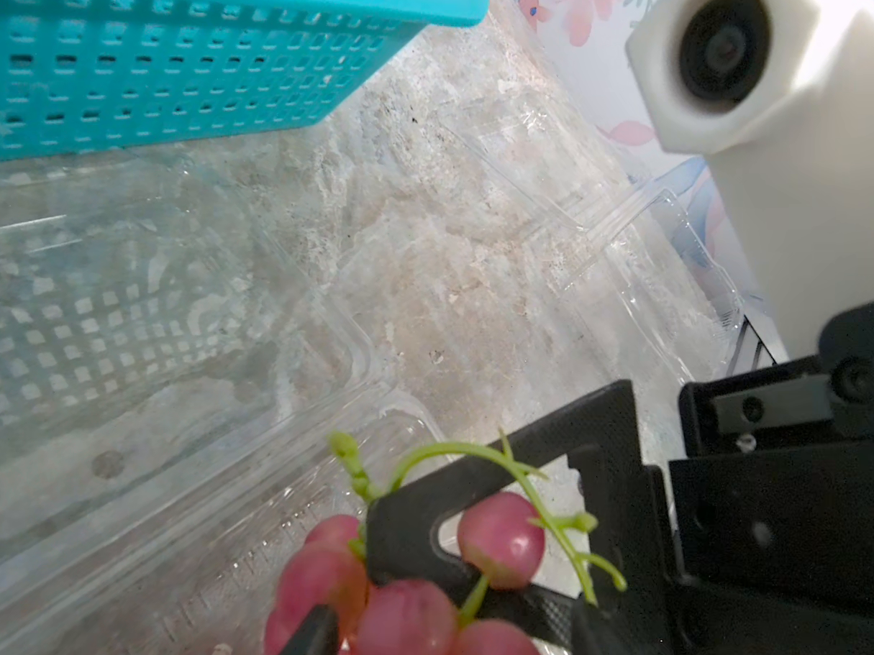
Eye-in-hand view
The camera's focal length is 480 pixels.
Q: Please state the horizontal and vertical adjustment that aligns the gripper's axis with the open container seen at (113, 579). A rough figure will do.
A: 11 cm to the left, 4 cm down.
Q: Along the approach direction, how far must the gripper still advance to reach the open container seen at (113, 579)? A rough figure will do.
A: 4 cm.
